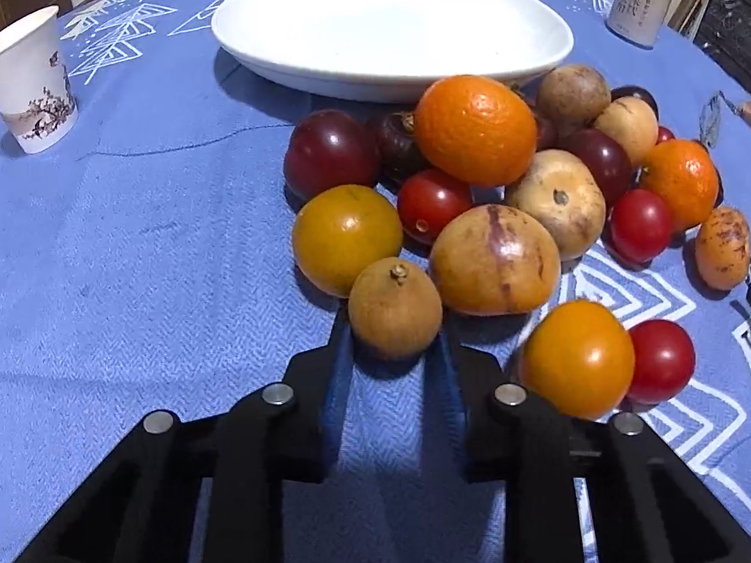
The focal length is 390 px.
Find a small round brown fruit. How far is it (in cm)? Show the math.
Location: (396, 311)
Endpoints: (360, 273), (429, 345)
Size in pixels = sqrt((429 - 360)^2 + (345 - 273)^2) = 100 px
Actual size: about 2.8 cm
Depth = focal length * actual size / size in pixels = 390 * 2.8 / 100 = 10.9 cm
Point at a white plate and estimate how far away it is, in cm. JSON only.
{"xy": [346, 29], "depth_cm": 27.4}
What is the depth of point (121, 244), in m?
0.145
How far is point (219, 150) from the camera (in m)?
0.186
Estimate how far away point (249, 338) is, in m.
0.126
